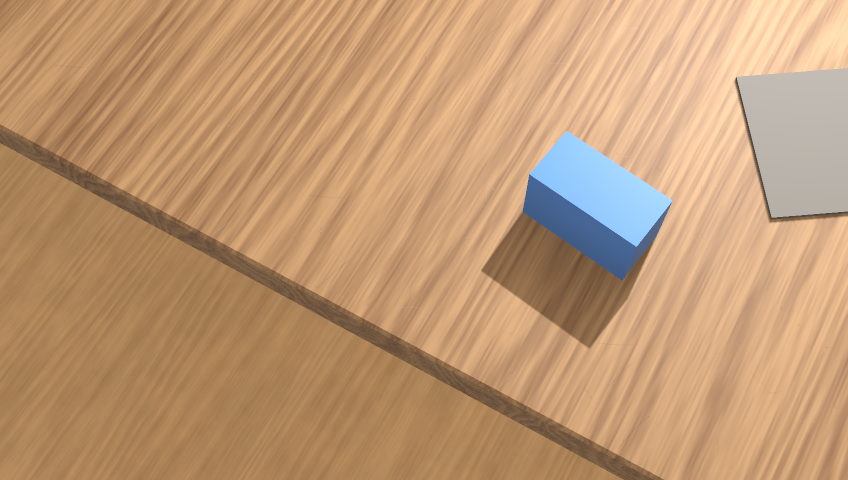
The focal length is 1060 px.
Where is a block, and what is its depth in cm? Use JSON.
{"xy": [595, 204], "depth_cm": 53.0}
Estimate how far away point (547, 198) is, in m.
0.545
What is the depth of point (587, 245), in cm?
55.5
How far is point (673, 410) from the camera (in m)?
0.530
